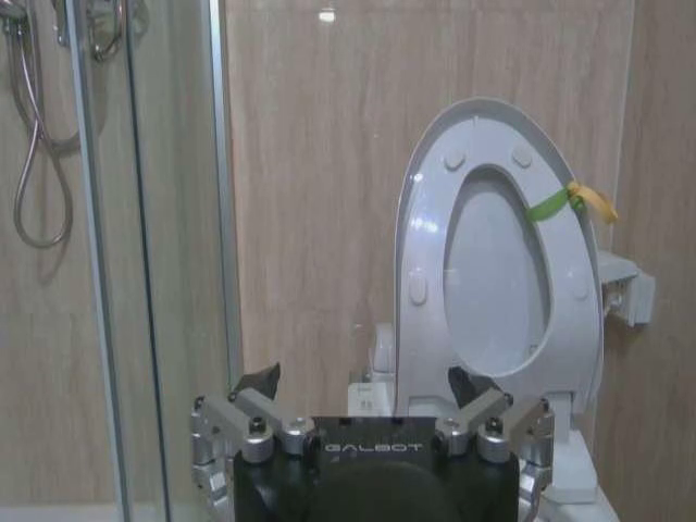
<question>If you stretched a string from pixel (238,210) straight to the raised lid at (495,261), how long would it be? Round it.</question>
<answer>Approximately 27 inches.</answer>
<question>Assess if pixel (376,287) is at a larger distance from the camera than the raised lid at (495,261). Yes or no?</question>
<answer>Yes</answer>
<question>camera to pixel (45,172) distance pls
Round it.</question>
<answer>The depth is 37 inches.</answer>
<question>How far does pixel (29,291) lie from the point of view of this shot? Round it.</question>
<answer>Its depth is about 39 inches.</answer>
